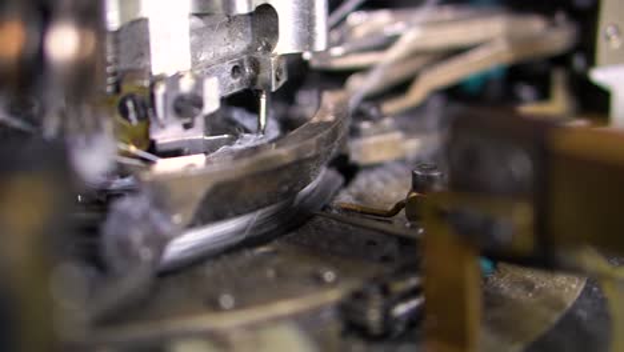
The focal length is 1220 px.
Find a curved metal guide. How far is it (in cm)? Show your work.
Position in the image: (251, 170)
Edges: (163, 207), (344, 132)
Span in pixels = √((344 − 163)² + (207 − 132)²) = 196 px
True span ≈ 4.4 cm
Distance = focal length × true span ÷ span in pixels = 1220 × 4.4 ÷ 196 = 27.4 cm
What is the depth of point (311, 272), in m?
0.270
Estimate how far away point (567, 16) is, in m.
0.469
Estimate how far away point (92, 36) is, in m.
0.265
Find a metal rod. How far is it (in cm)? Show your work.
Position in the image: (372, 210)
Edges: (335, 204), (402, 210)
Span in pixels = √((402 − 335)² + (210 − 204)²) = 67 px
True span ≈ 1.7 cm
Distance = focal length × true span ÷ span in pixels = 1220 × 1.7 ÷ 67 = 31.0 cm
